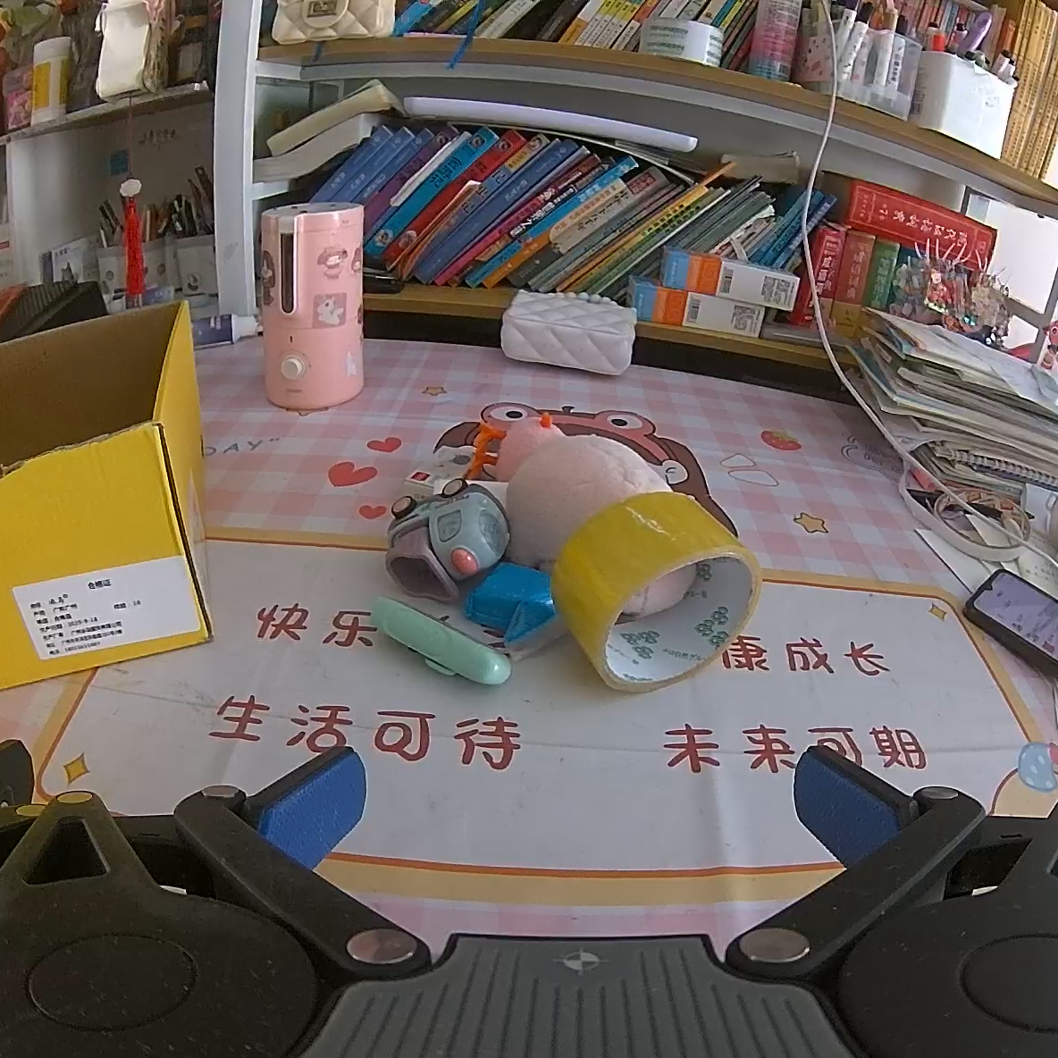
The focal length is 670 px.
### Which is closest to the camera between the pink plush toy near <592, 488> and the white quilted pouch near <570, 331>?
Closer: the pink plush toy

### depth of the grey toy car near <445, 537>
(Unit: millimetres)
About 313 mm.

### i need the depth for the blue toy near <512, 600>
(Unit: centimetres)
The camera is 30.9 cm from the blue toy near <512, 600>.

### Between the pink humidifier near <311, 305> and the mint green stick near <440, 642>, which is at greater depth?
The farther one is the pink humidifier.

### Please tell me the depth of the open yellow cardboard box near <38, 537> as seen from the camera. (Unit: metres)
Estimated at 0.212 m.

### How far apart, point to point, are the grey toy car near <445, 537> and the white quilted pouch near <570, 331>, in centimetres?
roughly 34.3 cm

